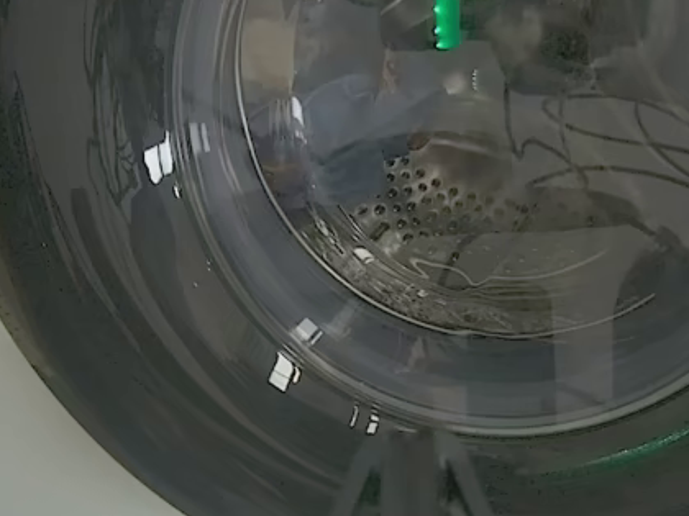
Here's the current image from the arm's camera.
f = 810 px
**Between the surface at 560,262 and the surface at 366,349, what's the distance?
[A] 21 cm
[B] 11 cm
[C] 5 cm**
B

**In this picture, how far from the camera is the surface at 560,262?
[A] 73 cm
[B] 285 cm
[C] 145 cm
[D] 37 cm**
D

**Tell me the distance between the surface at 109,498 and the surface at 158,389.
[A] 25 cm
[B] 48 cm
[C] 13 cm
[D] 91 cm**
C

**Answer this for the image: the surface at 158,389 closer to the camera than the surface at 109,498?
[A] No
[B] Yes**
B

